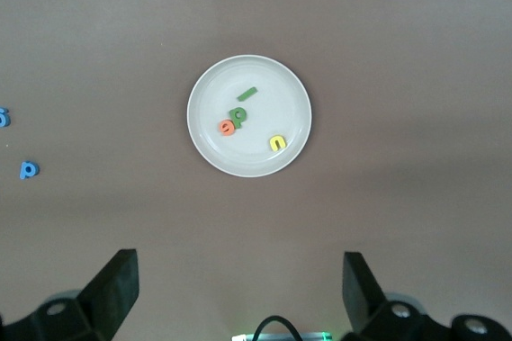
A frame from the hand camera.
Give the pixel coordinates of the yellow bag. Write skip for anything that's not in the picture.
skip
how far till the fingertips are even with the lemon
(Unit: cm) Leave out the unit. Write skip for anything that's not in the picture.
skip
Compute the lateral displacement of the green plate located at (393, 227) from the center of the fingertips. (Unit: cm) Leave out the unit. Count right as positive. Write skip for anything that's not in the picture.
skip
